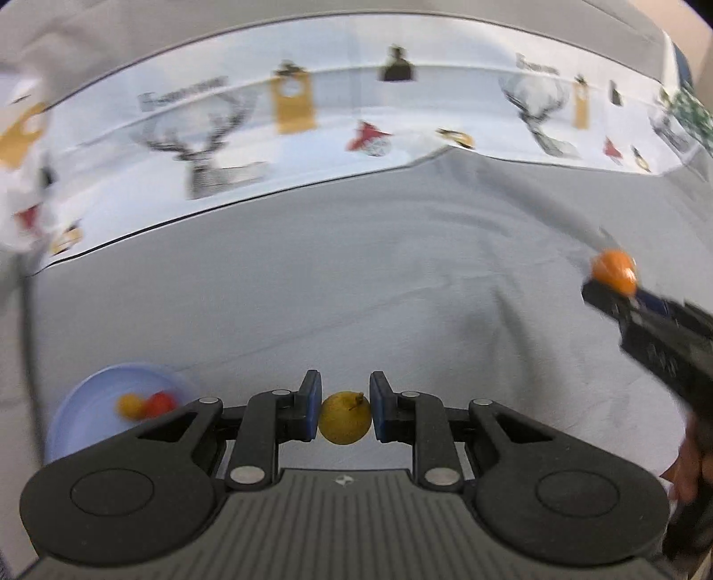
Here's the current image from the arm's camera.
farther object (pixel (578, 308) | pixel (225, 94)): pixel (225, 94)
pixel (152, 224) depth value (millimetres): 358
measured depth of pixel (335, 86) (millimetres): 416
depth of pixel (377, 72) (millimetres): 409
